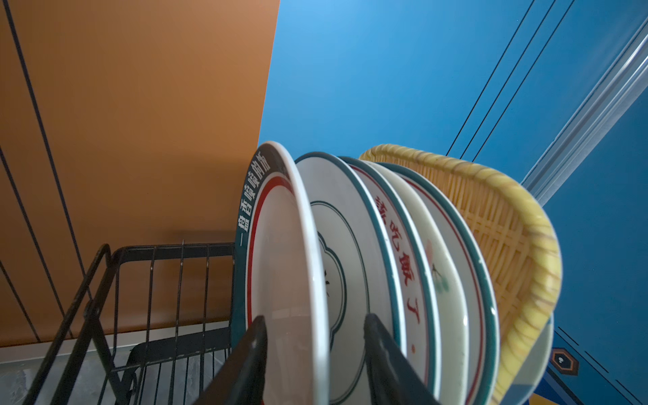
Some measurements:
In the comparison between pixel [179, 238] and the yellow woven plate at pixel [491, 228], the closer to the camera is the yellow woven plate at pixel [491, 228].
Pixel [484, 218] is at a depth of 15 centimetres.
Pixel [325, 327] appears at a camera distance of 7 centimetres.
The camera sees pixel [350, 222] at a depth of 13 centimetres.
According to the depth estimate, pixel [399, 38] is 27 centimetres from the camera.
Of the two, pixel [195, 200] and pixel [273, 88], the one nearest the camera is pixel [273, 88].
